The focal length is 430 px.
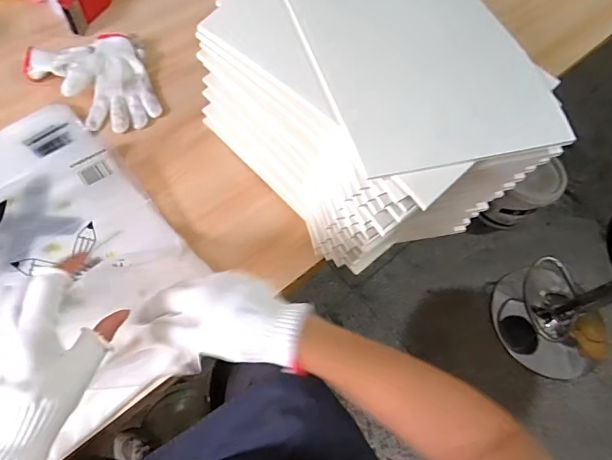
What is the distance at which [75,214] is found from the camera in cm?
62.4

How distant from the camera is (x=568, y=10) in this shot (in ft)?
3.414

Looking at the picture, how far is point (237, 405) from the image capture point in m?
0.609

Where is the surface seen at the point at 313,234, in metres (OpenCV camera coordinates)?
(0.009, 0.008, 0.637)

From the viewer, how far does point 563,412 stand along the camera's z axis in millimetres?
1466

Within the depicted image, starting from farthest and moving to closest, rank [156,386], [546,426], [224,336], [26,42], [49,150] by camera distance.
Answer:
[546,426]
[26,42]
[49,150]
[156,386]
[224,336]

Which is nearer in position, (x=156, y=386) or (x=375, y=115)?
(x=156, y=386)

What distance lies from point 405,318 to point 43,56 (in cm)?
134.5

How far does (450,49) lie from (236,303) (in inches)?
18.08

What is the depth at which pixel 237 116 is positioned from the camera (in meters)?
0.667

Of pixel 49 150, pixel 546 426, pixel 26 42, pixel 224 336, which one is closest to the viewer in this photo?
pixel 224 336

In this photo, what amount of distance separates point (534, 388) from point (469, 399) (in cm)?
133.7

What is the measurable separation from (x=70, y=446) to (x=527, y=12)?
127.7 centimetres

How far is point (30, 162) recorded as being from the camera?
657 mm

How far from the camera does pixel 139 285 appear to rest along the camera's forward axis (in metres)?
0.543

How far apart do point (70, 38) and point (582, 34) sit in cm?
111.0

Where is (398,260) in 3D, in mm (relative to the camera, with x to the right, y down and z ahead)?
(345, 118, 1636)

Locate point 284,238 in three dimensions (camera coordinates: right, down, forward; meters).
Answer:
(-0.034, 0.014, 0.649)

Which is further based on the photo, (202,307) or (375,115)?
(375,115)

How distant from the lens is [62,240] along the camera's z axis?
0.602 metres

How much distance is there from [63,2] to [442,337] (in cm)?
146.8

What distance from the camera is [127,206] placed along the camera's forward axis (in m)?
0.634
